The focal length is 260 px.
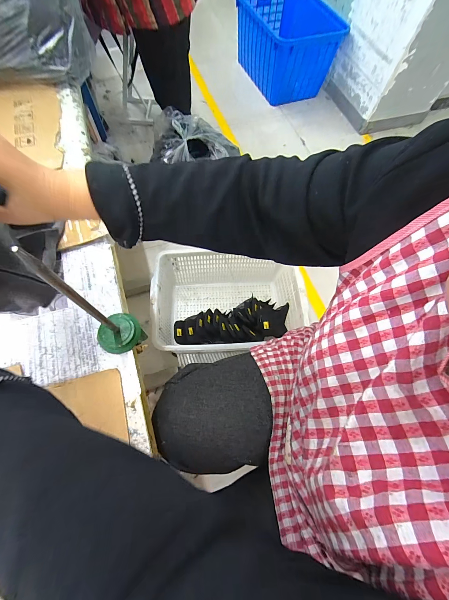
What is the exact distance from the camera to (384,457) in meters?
0.18

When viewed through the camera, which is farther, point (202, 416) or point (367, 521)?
point (202, 416)

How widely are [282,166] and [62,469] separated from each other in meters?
0.35

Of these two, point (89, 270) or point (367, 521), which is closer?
point (367, 521)

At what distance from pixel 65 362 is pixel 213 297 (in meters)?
0.88

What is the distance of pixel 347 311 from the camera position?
0.24 metres

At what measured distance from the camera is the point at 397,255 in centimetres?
21.2

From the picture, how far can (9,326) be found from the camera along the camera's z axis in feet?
1.30

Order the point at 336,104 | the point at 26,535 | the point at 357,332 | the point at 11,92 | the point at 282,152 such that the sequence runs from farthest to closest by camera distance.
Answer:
the point at 336,104
the point at 282,152
the point at 11,92
the point at 357,332
the point at 26,535

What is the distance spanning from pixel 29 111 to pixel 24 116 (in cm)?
2.5

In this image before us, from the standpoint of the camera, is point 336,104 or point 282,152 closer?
point 282,152

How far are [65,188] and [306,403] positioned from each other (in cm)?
34.0

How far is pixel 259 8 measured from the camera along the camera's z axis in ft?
5.62

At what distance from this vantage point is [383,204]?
0.21m

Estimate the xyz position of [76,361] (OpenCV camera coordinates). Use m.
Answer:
(-0.219, 0.091, 0.379)

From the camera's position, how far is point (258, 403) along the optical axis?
42.7 cm

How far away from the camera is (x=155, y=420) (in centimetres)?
42.8

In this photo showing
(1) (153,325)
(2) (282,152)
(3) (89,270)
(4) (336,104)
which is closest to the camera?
(3) (89,270)

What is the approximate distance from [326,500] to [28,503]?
0.666 feet

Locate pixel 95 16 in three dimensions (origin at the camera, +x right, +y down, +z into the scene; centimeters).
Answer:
(-47.9, -105.5, 95.1)

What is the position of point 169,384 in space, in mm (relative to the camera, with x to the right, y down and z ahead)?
(-106, 163, 494)

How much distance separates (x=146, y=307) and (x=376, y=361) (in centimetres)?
110.0

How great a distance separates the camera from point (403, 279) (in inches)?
7.89
